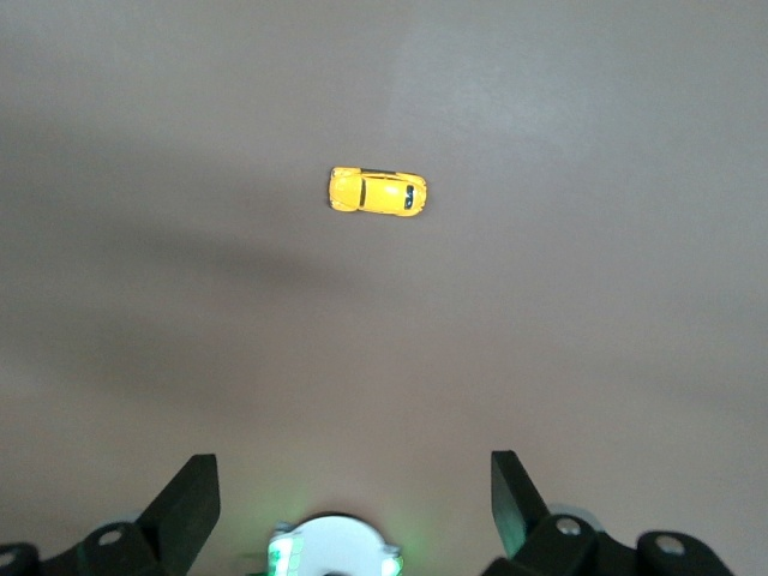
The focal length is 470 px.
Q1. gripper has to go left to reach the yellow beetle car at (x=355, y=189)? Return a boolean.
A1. True

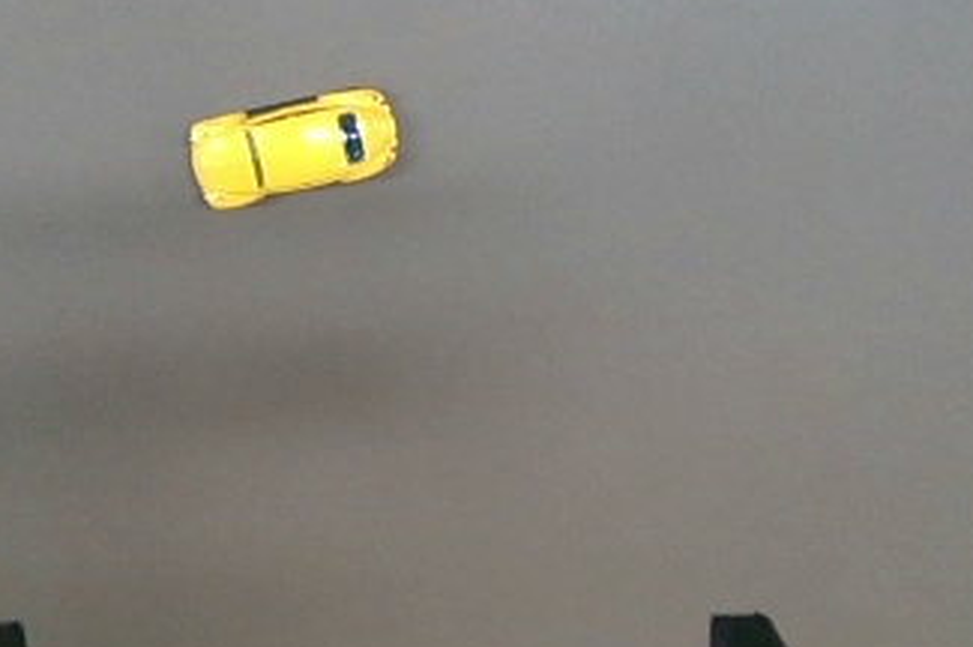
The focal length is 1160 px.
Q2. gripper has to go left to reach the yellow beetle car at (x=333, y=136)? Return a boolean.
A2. True

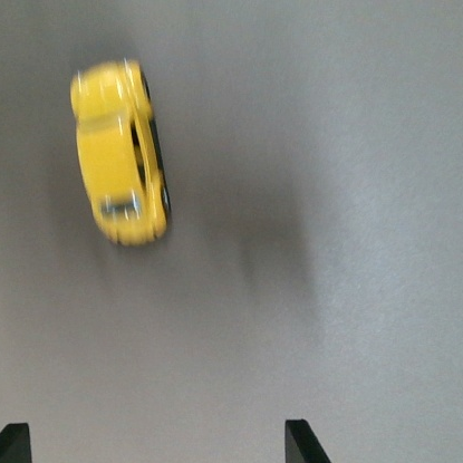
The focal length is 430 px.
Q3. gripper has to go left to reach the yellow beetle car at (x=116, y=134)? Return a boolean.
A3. True

